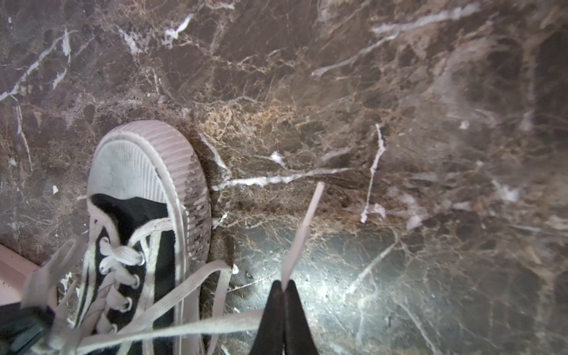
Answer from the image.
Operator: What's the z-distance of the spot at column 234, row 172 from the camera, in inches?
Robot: approx. 5.8in
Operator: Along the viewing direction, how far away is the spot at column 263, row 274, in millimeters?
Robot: approx. 149mm
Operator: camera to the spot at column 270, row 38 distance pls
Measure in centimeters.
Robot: approx. 12.8cm
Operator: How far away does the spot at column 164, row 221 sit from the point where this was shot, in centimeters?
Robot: approx. 12.4cm
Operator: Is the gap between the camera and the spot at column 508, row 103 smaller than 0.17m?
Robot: yes
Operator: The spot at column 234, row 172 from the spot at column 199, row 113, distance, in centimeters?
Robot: approx. 5.1cm
